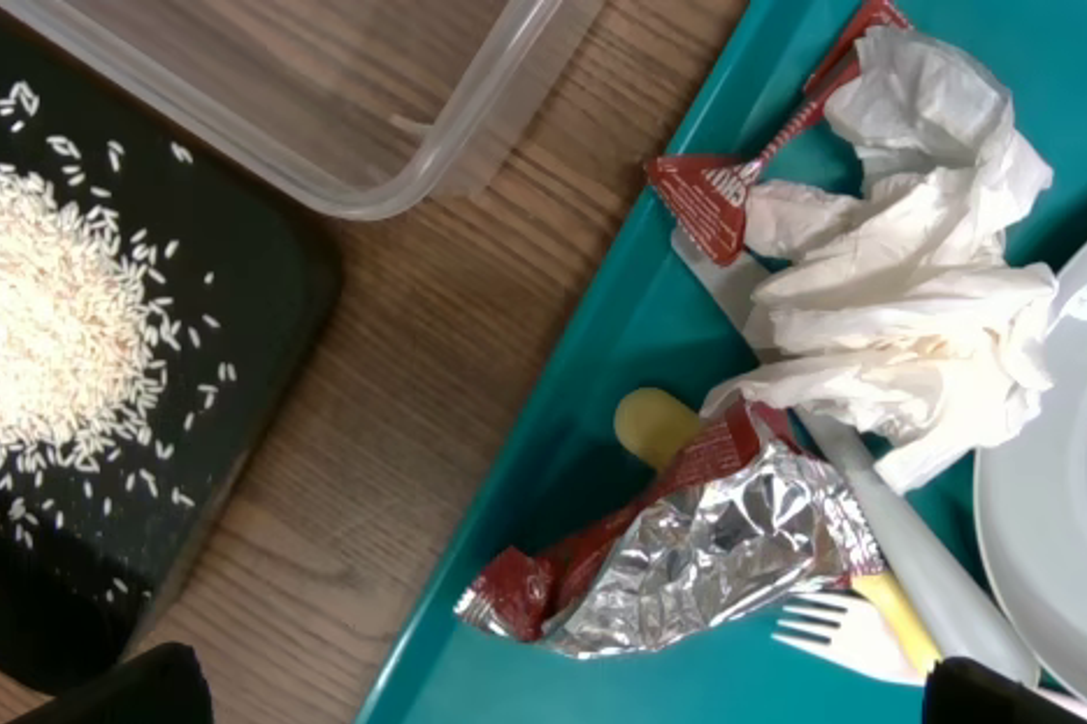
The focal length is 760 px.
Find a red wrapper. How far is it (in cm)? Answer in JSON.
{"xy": [700, 182], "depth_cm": 20.7}
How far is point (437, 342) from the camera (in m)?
0.254
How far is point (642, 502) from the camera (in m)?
0.190
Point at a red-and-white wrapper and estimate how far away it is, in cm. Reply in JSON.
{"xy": [742, 525], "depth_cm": 18.5}
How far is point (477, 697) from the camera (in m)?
0.277
